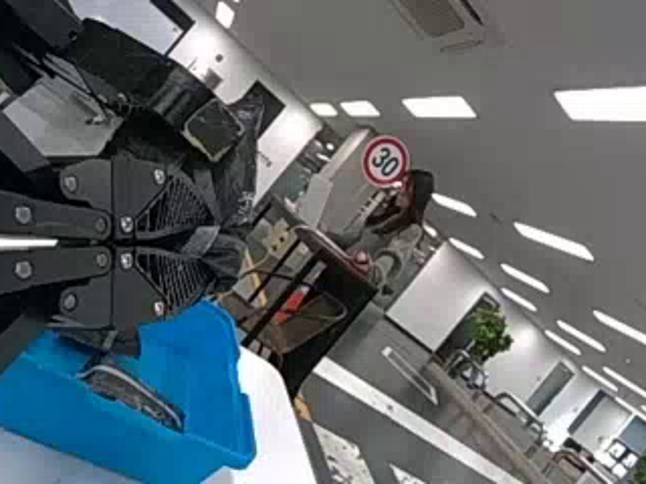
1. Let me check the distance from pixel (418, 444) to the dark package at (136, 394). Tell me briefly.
About 3.89 metres, straight-line.
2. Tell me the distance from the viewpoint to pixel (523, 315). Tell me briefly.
Close to 6.36 metres.
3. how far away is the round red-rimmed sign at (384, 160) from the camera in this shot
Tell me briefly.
Somewhere near 3.82 metres.
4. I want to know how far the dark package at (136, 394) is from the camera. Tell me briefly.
The depth is 0.45 metres.
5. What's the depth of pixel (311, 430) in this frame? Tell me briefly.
The depth is 2.65 metres.
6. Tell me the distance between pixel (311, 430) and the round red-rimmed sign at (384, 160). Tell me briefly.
Close to 2.28 metres.
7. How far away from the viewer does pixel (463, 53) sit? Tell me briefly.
Roughly 3.21 metres from the viewpoint.
